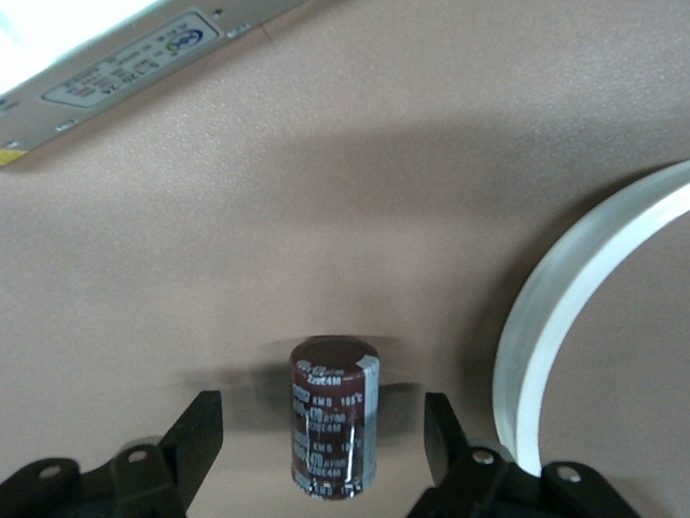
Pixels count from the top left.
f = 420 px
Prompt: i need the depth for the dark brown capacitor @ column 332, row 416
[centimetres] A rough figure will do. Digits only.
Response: 13

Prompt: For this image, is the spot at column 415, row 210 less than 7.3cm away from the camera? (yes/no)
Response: No.

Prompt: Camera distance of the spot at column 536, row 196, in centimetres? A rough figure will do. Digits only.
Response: 14

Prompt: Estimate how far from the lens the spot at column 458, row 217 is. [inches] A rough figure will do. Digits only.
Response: 6

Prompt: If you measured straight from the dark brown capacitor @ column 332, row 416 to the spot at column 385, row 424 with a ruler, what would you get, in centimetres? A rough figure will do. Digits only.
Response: 4

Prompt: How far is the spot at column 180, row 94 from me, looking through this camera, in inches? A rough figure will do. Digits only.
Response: 5

